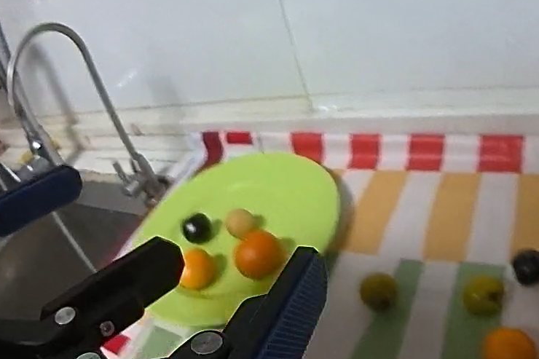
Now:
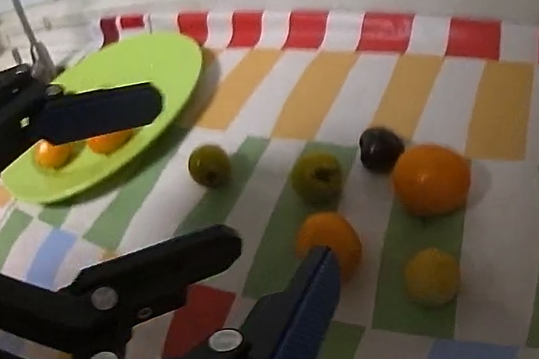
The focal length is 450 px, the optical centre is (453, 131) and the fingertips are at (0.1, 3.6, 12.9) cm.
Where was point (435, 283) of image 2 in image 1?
out of view
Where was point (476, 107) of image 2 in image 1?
out of view
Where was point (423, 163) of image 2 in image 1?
out of view
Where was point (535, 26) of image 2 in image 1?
out of view
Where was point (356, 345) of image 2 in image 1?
out of view
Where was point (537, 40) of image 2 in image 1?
out of view
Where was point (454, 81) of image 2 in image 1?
out of view
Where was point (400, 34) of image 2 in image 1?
[515, 155]
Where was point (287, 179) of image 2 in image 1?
[450, 296]
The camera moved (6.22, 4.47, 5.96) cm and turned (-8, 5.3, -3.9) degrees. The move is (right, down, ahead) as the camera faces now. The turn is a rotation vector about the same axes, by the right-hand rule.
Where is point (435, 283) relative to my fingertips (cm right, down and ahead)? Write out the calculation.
In image 1: out of view, so can't triangulate
Depth ≈ 18.5 cm
Right of the camera ≈ -0.8 cm
Down from the camera ≈ 6.5 cm
From the fingertips = (right, down, depth) − fingertips = (-0.8, 6.5, 18.5) − (0.1, 3.6, 12.9) = (-0.9, 2.9, 5.6) cm
If I closed now, would that point be between the fingertips? no
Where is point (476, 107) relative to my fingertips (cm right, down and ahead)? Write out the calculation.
In image 1: out of view, so can't triangulate
Depth ≈ 30.2 cm
Right of the camera = (x − centre x) × depth ÷ focal length = (476 − 453) × 30.2 ÷ 450 = 1.5 cm
Down from the camera = (y − centre y) × depth ÷ focal length = (107 − 131) × 30.2 ÷ 450 = -1.6 cm
From the fingertips = (right, down, depth) − fingertips = (1.5, -1.6, 30.2) − (0.1, 3.6, 12.9) = (1.4, -5.2, 17.3) cm
If I closed now, would that point be between the fingertips? no
